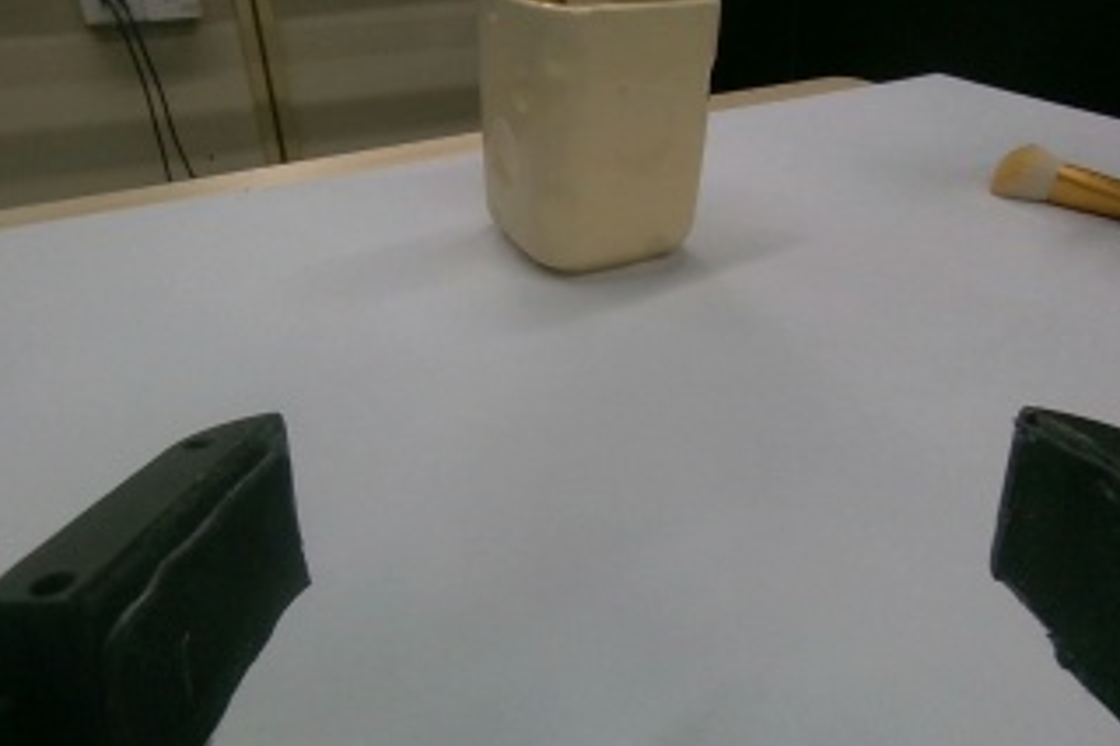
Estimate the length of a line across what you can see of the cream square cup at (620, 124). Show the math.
Physical size ~ 9.4 cm
Endpoints: (484, 124), (705, 124)
Apparent size = 705 - 484 = 221 px
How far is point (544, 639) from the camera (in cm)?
18.2
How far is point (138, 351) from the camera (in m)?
0.279
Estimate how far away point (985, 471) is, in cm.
23.6
